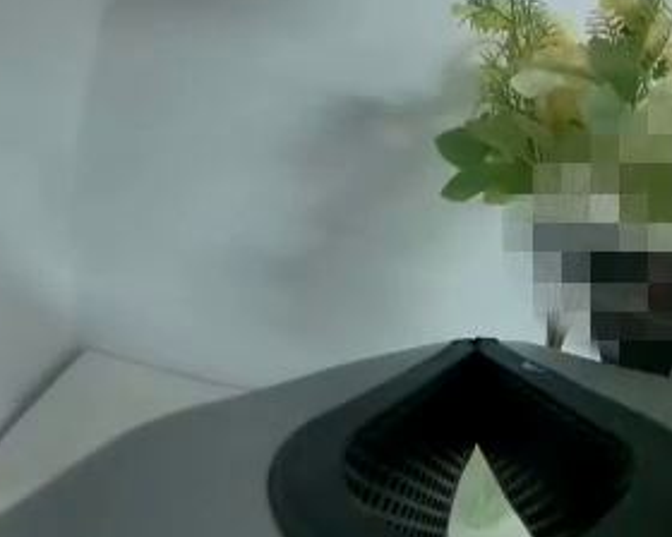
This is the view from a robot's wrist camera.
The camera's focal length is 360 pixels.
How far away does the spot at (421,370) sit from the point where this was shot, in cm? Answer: Somewhere near 9.4 cm.
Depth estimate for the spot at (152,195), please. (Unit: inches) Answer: I'd estimate 11.5 in.
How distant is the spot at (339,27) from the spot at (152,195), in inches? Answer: Best guess: 7.7 in.
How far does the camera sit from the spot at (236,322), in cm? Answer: About 33.1 cm.
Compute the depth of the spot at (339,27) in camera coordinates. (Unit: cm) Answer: About 22.9 cm from the camera.
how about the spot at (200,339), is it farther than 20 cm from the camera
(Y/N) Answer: Y
